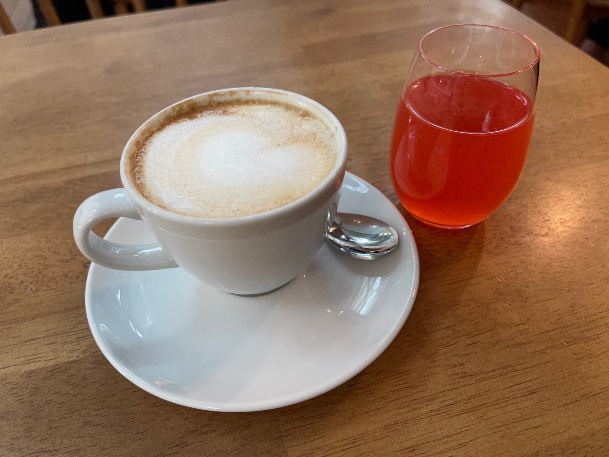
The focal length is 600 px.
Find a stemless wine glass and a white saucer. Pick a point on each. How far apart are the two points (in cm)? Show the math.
Stemless wine glass: at (464, 122), depth ≈ 27.5 cm
White saucer: at (253, 329), depth ≈ 26.3 cm
Difference in the image plane ≈ 13.3 cm
Depth difference = 27.5 - 26.3 = 1.2 cm
Straight-line distance = √(difference in the image plane² + depth difference²) = √(13.3² + 1.2²) = 13.4 cm
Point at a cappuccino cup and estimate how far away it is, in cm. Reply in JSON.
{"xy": [226, 190], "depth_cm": 25.7}
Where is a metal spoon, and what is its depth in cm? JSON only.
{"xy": [361, 236], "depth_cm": 29.4}
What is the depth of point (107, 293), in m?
0.28
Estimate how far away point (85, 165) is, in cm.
36.4
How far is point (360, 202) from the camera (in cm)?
31.8
